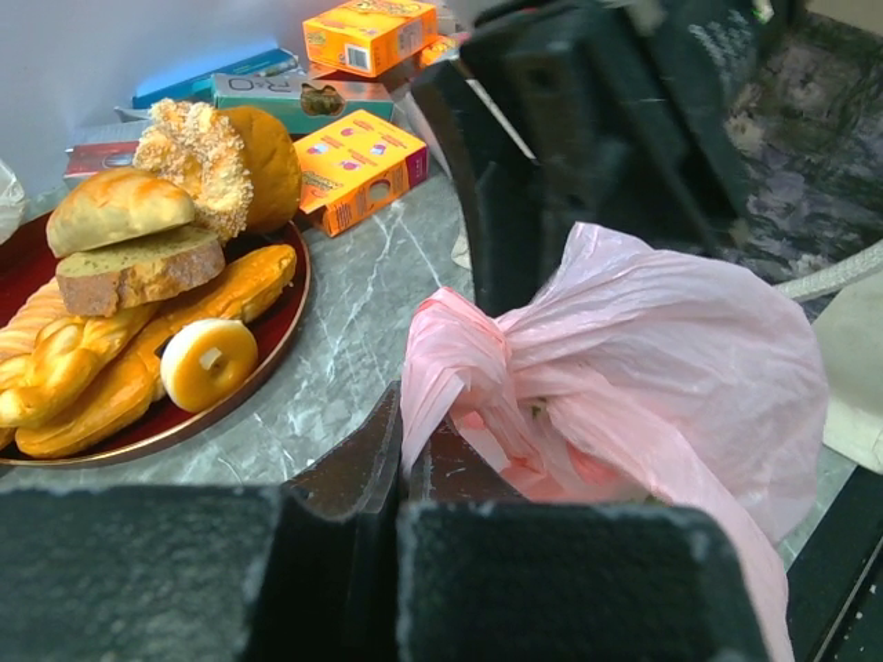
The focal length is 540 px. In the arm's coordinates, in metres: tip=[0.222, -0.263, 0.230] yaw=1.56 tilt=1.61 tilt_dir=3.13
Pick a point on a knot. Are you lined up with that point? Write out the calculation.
Knot: pixel (469, 362)
Spot straight below the gripper: (418, 398)
Error right in the picture ≈ 0.012 m
Error up in the picture ≈ -0.015 m (as if seen from straight overhead; perspective puts the point's pixel above the landing spot)
Picture right, in the arm's axes = (cos(yaw), sin(yaw)) = (cos(1.56), sin(1.56)) = (0.011, 1.000)
Picture up, in the arm's axes = (-sin(yaw), cos(yaw)) = (-1.000, 0.011)
Move = error right × picture right + error up × picture up = 0.012 × (0.011, 1.000) + (-0.015) × (-1.000, 0.011) = (0.015, 0.012) m
New position = tip + move = (0.222, -0.263) + (0.015, 0.012) = (0.237, -0.251) m
Distance to move = √(0.015² + 0.012²) = 0.019 m
Lined up (within 0.02 m)? 0.019 < 0.02, so yes
